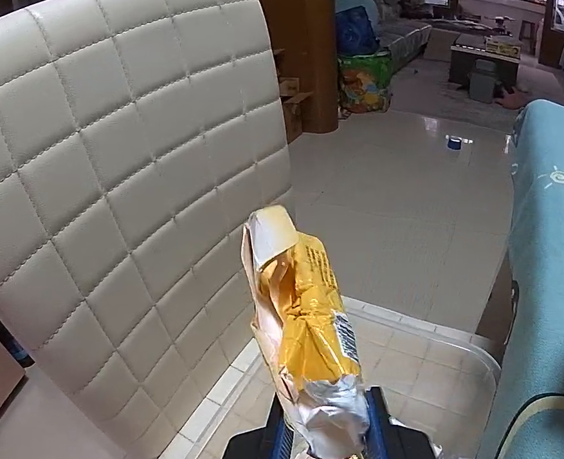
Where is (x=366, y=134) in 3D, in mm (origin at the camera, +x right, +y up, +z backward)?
(475, 561, -2233)

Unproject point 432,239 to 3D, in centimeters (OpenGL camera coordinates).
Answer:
(56.3, -2.8, -141.6)

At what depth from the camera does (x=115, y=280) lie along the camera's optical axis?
33.9 cm

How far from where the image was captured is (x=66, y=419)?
95.8 centimetres

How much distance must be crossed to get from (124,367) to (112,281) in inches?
3.61

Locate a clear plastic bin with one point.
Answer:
(462, 358)

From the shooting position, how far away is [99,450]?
2.868ft

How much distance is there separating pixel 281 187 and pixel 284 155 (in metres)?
0.043

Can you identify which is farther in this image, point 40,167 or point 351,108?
point 351,108

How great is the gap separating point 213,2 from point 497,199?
5.350 ft

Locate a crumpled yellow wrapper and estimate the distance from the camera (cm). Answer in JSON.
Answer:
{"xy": [310, 313], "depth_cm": 12.0}

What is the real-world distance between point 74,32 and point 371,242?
1.292 m

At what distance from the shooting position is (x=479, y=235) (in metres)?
1.415

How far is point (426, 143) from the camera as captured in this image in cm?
210.7

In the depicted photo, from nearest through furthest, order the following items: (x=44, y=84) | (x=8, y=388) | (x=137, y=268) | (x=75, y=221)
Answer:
(x=44, y=84), (x=75, y=221), (x=137, y=268), (x=8, y=388)

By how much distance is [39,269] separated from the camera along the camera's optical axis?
0.871 ft

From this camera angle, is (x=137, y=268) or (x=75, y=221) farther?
(x=137, y=268)

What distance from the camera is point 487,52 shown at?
266.3cm

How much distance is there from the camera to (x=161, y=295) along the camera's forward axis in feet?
1.296
